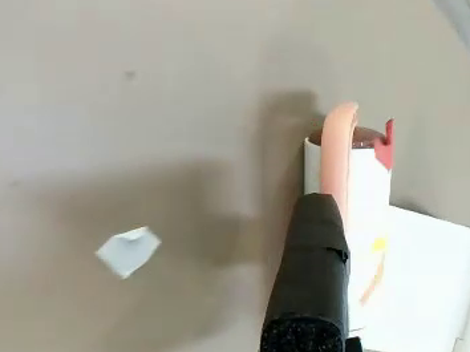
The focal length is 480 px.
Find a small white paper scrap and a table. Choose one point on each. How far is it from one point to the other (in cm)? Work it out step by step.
Small white paper scrap: pixel (129, 253), depth ≈ 18.2 cm
Table: pixel (44, 67), depth ≈ 13.9 cm
Difference across the image ≈ 6.5 cm
Depth difference = 18.2 − 13.9 = 4.3 cm
Total distance = √(difference across the image² + depth difference²) = √(6.5² + 4.3²) = 7.8 cm
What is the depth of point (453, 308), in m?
0.323
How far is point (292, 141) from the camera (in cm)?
24.1
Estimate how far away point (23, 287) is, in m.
0.150
